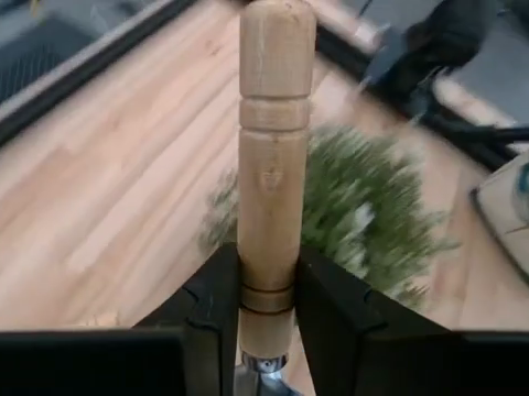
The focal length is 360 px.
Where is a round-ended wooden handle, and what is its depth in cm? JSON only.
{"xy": [279, 22], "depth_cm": 7.3}
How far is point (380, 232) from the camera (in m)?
0.224
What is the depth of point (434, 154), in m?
0.602
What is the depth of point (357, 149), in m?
0.245
